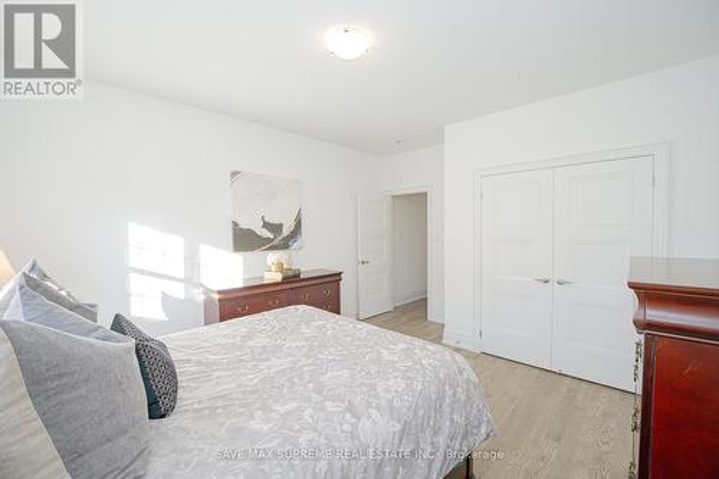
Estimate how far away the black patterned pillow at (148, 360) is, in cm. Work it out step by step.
Edges: (118, 313), (164, 418)
Physical span ≈ 42.9 cm
Span in pixels = √((164 − 118)² + (418 − 313)²) = 115 px
Focal length ≈ 300 px
Distance from the camera = focal length × physical span ÷ span in pixels = 300 × 42.9 ÷ 115 = 111.9 cm
